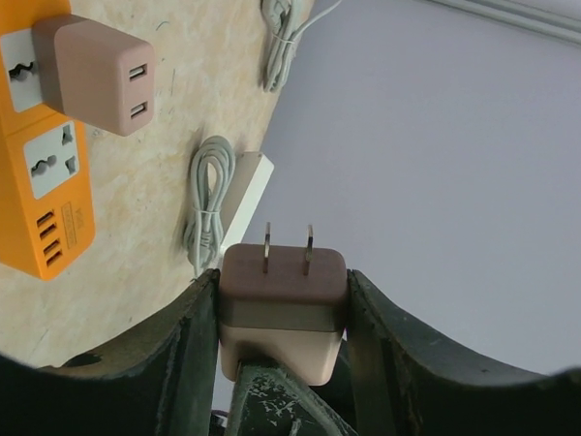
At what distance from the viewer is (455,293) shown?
749 mm

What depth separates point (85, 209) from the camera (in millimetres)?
258

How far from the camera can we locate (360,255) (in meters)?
0.77

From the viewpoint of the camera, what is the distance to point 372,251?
76.9 centimetres

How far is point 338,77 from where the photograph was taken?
78.6 centimetres

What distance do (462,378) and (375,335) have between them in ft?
0.13

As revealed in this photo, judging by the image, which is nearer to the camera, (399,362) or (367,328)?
(399,362)

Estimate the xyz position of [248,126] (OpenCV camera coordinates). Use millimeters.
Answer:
(-63, -135, 621)

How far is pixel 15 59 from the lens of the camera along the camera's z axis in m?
0.17

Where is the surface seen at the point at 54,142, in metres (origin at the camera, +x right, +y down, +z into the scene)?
(-0.122, -0.039, 0.213)

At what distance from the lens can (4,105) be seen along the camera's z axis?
6.92 inches

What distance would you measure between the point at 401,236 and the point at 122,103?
65.0 centimetres

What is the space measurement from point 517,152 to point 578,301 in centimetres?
27.8

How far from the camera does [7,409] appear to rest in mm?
36

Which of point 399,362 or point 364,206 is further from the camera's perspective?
point 364,206

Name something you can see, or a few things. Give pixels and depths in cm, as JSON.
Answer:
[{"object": "orange power strip", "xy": [45, 174], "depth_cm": 21.3}, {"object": "pink two-prong plug", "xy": [282, 291], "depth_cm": 12.5}]

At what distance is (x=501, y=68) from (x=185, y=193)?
0.61 meters

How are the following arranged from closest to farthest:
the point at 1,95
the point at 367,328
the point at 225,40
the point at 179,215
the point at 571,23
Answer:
the point at 367,328 < the point at 1,95 < the point at 225,40 < the point at 179,215 < the point at 571,23
